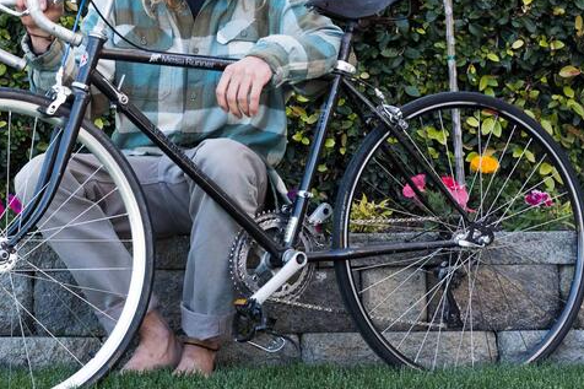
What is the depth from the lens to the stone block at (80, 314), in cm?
297.3
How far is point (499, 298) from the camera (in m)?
3.055
